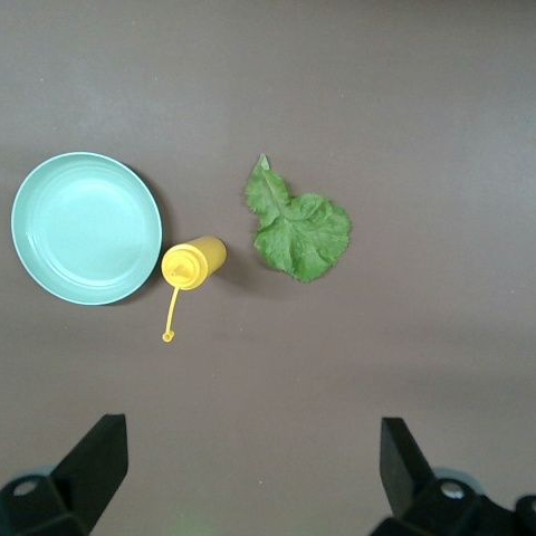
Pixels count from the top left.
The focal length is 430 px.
For the tool tip to get to the green lettuce leaf at x=302, y=239, move it 3.5 centimeters to the right, 5.2 centimeters up and 40.7 centimeters forward.
Looking down the gripper's axis, the fingertips are behind the yellow squeeze bottle at x=192, y=261 by 27.4 centimeters.
To center the yellow squeeze bottle at x=192, y=261 on the tool axis, the gripper moves 8.0 centimeters to the left and 3.6 centimeters up.
